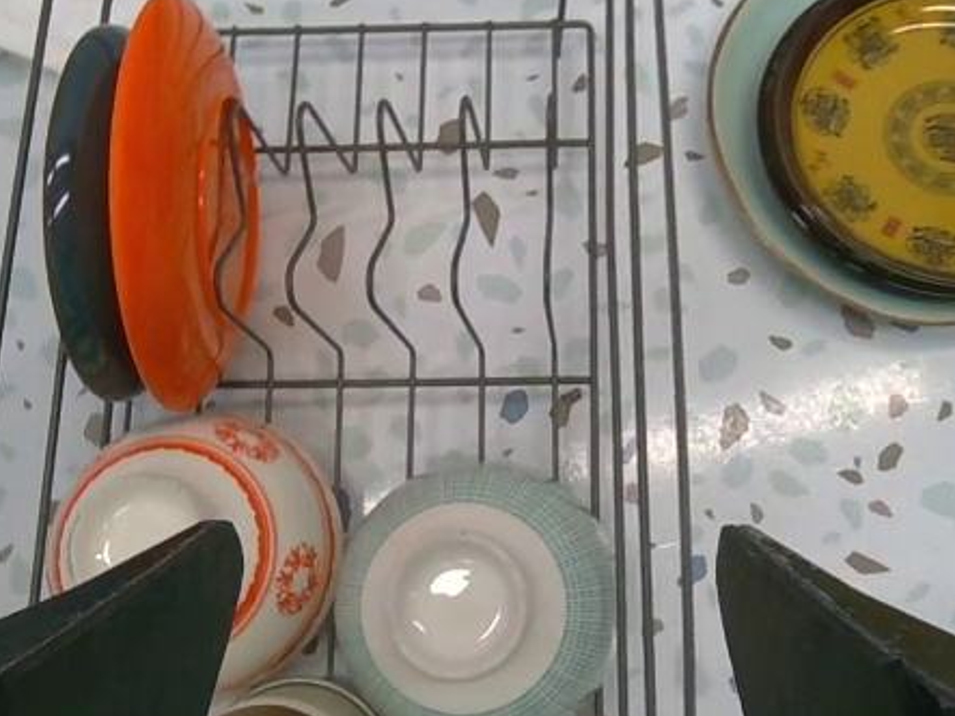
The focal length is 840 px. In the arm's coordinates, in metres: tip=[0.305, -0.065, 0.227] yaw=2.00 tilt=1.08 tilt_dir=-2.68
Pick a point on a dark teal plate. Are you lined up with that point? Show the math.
Dark teal plate: at (80, 124)
Where the gripper would land if lowered vertically: (520, 569)
Error right in the image ≈ -0.133 m
Error up in the image ≈ 0.134 m
Image right, in the arm's axes = (cos(yaw), sin(yaw)) = (cos(2.00), sin(2.00)) = (-0.416, 0.909)
Image up, in the arm's axes = (-sin(yaw), cos(yaw)) = (-0.909, -0.416)
Move = error right · image right + error up · image up = -0.133 · (-0.416, 0.909) + 0.134 · (-0.909, -0.416) = (-0.066, -0.177) m
Target = tip + move = (0.305, -0.065) + (-0.066, -0.177) = (0.239, -0.242) m
Distance to move = √((-0.066)² + (-0.177)²) = 0.189 m
Lined up (within 0.02 m)? 0.189 ≥ 0.02, so no
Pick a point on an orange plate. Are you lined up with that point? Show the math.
Orange plate: at (175, 205)
Where the gripper would land if lowered vertically: (520, 569)
Error right in the image ≈ -0.105 m
Error up in the image ≈ 0.111 m
Image right, in the arm's axes = (cos(yaw), sin(yaw)) = (cos(2.00), sin(2.00)) = (-0.416, 0.909)
Image up, in the arm's axes = (-sin(yaw), cos(yaw)) = (-0.909, -0.416)
Move = error right · image right + error up · image up = -0.105 · (-0.416, 0.909) + 0.111 · (-0.909, -0.416) = (-0.057, -0.142) m
Target = tip + move = (0.305, -0.065) + (-0.057, -0.142) = (0.248, -0.207) m
Distance to move = √((-0.057)² + (-0.142)²) = 0.153 m
Lined up (within 0.02 m)? 0.153 ≥ 0.02, so no
